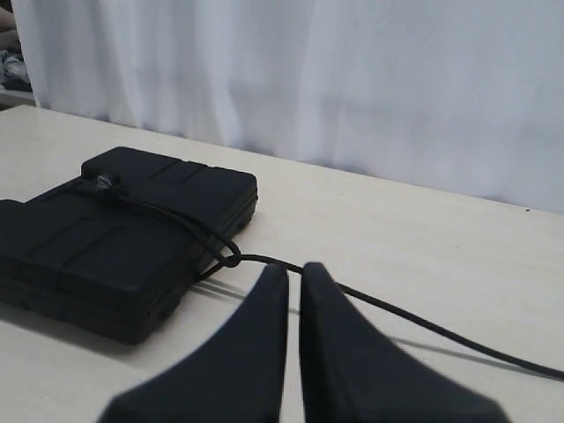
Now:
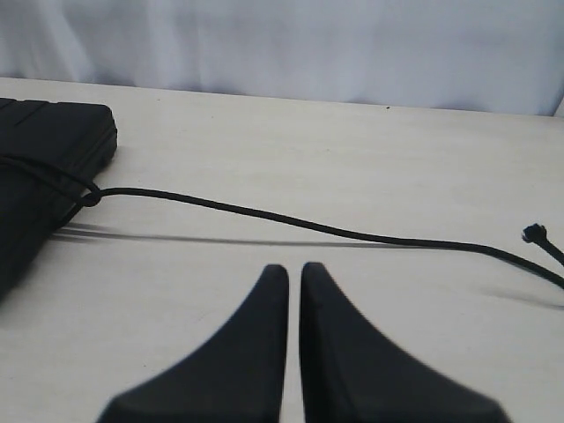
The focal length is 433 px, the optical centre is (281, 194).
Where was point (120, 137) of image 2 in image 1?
[258, 203]
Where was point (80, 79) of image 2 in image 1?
[229, 144]
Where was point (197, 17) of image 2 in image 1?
[342, 102]
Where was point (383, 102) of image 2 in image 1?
[523, 203]
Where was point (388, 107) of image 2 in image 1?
[528, 210]
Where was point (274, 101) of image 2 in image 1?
[403, 186]
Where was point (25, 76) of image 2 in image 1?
[185, 136]
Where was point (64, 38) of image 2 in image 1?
[224, 109]
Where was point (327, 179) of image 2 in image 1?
[455, 279]
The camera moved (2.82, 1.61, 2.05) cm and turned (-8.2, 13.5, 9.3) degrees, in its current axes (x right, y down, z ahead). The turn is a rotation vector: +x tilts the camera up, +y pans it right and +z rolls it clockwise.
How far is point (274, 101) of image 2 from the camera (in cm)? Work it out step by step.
Match in image 1: (403, 186)
Lens distortion: small
Without the rotation = (403, 186) rotated by (8.2, -13.5, -9.3) degrees = (291, 114)
Disparity in x = 291 - 274 = 17 px
Pixels from centre = 291 - 281 = 10 px
Depth = (focal length * move right - pixels from centre * move ahead) / disparity = (433 * 2.82 - 10 * 2.05) / 17 = (1221.06 - 20.5) / 17 = 1200.56 / 17 = 70.6 cm
